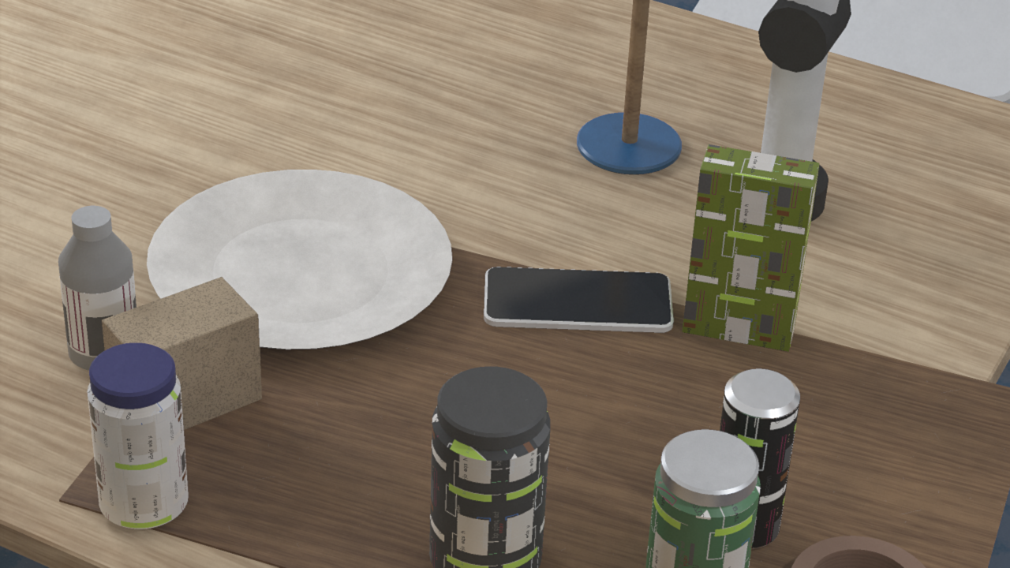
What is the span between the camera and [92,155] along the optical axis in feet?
6.399

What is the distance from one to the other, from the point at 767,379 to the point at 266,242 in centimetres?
52.3

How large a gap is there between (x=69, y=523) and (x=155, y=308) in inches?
7.01

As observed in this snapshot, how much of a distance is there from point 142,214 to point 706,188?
51.8 cm

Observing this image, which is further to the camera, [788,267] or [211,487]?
[788,267]

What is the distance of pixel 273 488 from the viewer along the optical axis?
1.598m

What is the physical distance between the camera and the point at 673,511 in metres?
1.441

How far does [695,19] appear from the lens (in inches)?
86.22

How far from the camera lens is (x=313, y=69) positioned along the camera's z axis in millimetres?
2085

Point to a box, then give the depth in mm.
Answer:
(749, 246), 1701 mm

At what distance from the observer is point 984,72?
2.755 meters

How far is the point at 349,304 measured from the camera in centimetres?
177.5

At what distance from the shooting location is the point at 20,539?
156.2 cm

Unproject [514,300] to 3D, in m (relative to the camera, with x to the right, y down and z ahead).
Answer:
(0.008, 0.014, 1.782)

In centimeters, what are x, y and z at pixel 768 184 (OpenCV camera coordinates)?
(20.5, -7.8, 166.2)

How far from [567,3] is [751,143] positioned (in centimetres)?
30.4

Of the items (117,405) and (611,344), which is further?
(611,344)

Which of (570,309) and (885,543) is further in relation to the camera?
(570,309)
